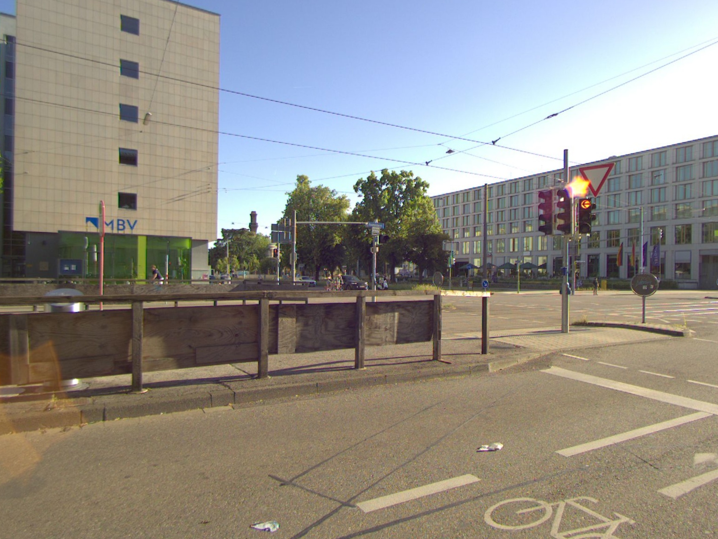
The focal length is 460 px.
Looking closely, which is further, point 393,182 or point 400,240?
point 393,182

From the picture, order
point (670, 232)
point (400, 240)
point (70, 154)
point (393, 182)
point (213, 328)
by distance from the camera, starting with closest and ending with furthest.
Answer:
point (213, 328)
point (70, 154)
point (400, 240)
point (393, 182)
point (670, 232)

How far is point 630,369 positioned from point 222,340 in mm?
6172

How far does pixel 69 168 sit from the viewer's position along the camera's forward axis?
1329 inches

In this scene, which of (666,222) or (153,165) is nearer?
(153,165)

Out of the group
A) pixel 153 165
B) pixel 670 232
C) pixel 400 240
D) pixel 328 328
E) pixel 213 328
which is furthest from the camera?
pixel 670 232

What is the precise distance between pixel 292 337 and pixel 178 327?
1.43 m

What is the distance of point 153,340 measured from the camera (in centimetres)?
517

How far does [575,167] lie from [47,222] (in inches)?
1393

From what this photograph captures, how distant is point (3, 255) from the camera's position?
42.9m

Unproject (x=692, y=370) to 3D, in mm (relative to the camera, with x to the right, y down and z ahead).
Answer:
(5221, 1523, 7203)

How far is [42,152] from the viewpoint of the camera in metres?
32.9

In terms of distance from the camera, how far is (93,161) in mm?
34506

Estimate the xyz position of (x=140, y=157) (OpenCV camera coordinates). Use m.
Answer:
(-17.26, -8.49, 36.15)

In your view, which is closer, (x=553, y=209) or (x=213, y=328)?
(x=213, y=328)

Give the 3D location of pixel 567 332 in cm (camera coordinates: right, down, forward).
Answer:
(487, 142, 1074)

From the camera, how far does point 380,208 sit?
65589 millimetres

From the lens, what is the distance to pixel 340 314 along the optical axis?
6342mm

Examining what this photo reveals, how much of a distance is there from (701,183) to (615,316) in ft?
245

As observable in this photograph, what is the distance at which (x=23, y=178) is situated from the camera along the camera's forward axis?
1274 inches

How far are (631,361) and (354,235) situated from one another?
63294 millimetres

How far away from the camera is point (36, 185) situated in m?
32.7

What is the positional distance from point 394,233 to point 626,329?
5192 cm
